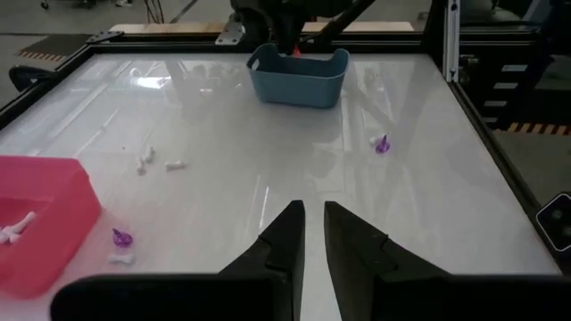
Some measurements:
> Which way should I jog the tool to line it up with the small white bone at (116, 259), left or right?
Left.
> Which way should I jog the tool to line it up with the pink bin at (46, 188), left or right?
Left.
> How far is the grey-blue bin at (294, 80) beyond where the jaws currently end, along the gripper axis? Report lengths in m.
About 0.341 metres.
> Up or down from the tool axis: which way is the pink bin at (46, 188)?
Down.
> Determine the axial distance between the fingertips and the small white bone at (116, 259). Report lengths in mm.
About 140 millimetres.
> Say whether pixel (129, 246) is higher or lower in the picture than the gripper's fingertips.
Lower.
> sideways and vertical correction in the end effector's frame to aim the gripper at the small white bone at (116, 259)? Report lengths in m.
Left: 0.182 metres; down: 0.133 metres.
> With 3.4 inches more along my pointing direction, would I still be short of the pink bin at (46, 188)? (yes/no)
Yes.
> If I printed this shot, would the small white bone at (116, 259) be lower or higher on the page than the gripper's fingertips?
Lower.
